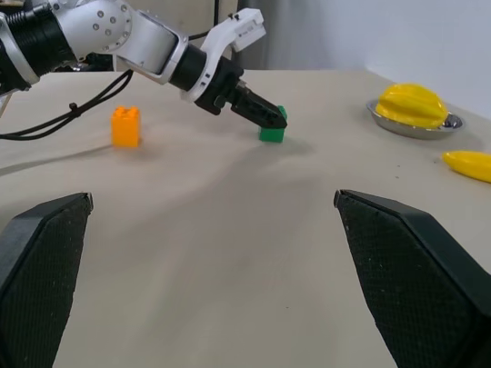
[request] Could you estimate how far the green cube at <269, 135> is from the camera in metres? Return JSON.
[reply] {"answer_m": 0.472}
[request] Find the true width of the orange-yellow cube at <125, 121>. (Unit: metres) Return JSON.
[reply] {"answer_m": 0.032}
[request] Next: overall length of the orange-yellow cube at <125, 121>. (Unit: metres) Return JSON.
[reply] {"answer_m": 0.046}
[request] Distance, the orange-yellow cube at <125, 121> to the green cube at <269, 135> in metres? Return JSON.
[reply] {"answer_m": 0.186}
